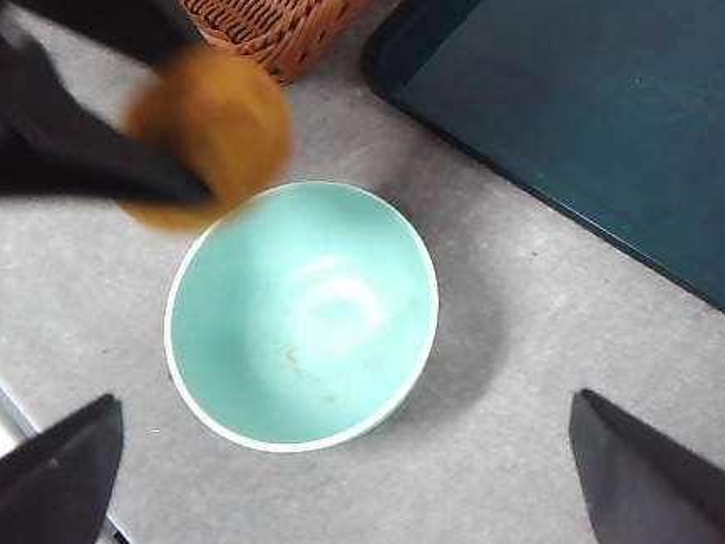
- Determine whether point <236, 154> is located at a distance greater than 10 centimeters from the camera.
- yes
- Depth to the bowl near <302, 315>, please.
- 37.8 centimeters
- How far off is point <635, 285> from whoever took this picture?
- 35.1 centimeters
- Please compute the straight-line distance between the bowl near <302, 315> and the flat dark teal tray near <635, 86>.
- 20.5 centimeters
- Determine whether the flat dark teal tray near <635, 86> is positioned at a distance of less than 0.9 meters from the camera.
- yes
